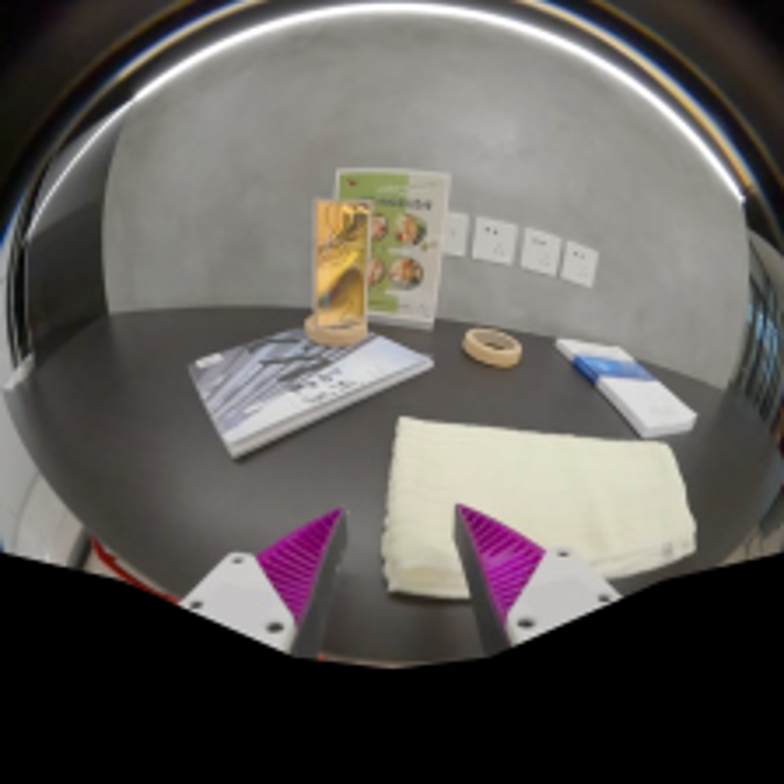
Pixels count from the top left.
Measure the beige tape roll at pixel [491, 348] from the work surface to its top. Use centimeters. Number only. 2.9
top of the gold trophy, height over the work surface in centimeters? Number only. 22.4
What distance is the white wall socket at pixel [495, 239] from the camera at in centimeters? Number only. 53.6
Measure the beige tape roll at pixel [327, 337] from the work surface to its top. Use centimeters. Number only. 3.8
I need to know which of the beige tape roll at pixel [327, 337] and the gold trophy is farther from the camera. beige tape roll
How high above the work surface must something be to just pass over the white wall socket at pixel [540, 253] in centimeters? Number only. 22.8
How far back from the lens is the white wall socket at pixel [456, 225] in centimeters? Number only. 53.2
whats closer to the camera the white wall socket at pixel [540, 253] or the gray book gray book
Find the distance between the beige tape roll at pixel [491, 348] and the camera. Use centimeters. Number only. 52.5
